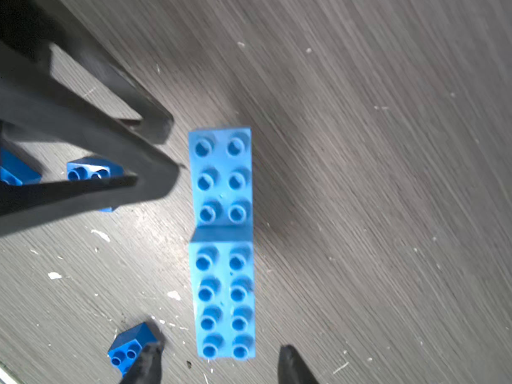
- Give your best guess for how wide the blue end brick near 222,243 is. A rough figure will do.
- 30 mm
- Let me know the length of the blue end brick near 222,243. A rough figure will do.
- 106 mm
